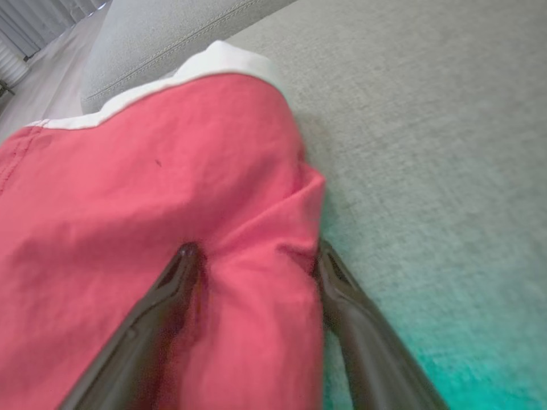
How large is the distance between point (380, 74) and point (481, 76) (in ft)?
0.127

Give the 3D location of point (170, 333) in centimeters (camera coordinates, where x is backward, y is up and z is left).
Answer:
(-7.5, -3.7, 2.9)

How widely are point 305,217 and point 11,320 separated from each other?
95 mm

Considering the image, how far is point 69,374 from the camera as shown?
7.1cm

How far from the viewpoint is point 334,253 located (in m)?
0.091

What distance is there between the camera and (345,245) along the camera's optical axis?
9.5cm

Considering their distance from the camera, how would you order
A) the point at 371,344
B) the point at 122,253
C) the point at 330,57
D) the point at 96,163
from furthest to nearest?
the point at 330,57, the point at 96,163, the point at 122,253, the point at 371,344

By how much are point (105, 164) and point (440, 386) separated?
128 millimetres

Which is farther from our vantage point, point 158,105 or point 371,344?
point 158,105

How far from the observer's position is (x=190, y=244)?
0.095 meters

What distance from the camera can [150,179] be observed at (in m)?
0.097

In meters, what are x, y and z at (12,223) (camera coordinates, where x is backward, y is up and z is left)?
(-0.093, -0.006, 0.095)

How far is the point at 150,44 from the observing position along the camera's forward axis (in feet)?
1.368

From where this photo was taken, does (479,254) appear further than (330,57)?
No

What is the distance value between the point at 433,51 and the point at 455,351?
0.124 meters

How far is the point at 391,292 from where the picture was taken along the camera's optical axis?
8.3 centimetres

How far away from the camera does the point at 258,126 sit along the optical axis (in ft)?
0.331

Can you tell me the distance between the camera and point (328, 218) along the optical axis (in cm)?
10.2

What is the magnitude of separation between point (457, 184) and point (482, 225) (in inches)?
0.63

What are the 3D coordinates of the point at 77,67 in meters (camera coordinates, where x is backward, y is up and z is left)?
(-1.874, 0.951, 1.349)

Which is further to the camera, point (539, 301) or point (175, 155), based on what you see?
point (175, 155)

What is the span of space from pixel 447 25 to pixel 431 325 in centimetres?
13.9

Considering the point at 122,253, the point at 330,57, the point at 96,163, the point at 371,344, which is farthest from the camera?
the point at 330,57
